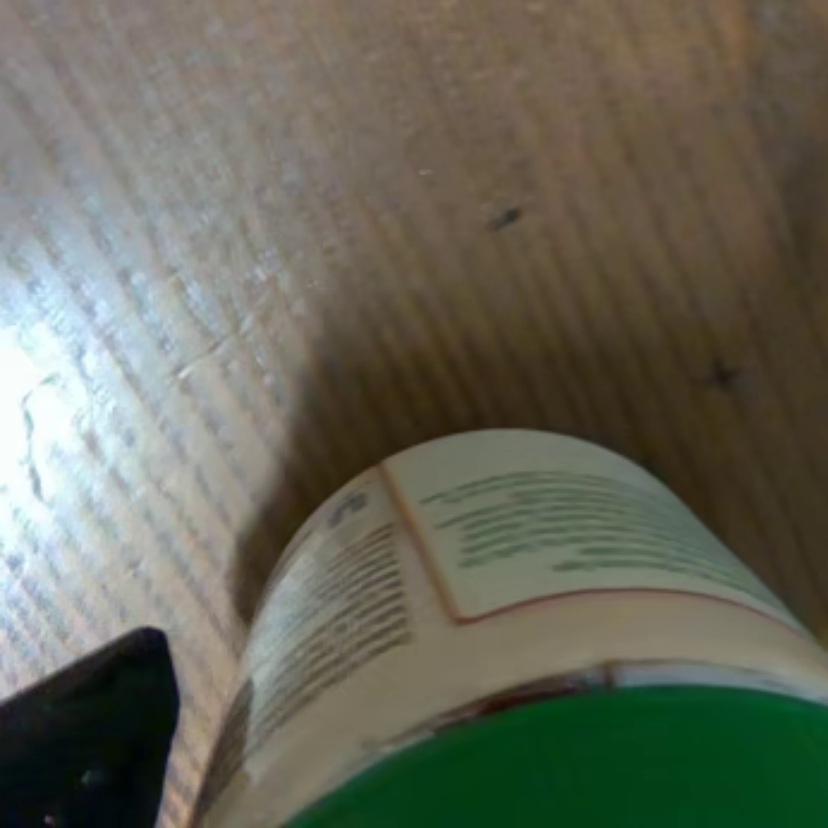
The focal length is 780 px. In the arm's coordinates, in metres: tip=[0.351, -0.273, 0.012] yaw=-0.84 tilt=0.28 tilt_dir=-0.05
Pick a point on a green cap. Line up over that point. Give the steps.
Green cap: pixel (649, 757)
Where the gripper would land: (484, 583)
Gap right in the image ≈ 0.002 m
Gap up in the image ≈ 0.020 m (measured parallel to the ground, though from here the point appears below the landing spot)
Image right, in the arm's axes = (cos(yaw), sin(yaw)) = (cos(-0.84), sin(-0.84)) = (0.667, -0.745)
Image up, in the arm's axes = (-sin(yaw), cos(yaw)) = (0.745, 0.667)
Move = gap right × image right + gap up × image up = 0.002 × (0.667, -0.745) + 0.020 × (0.745, 0.667) = (0.016, 0.012) m
Target = tip + move = (0.351, -0.273) + (0.016, 0.012) = (0.367, -0.261) m
Distance to move = √(0.016² + 0.012²) = 0.02000 m
Lined up before the move (within 0.02 m)? 0.02000 ≥ 0.02, so no
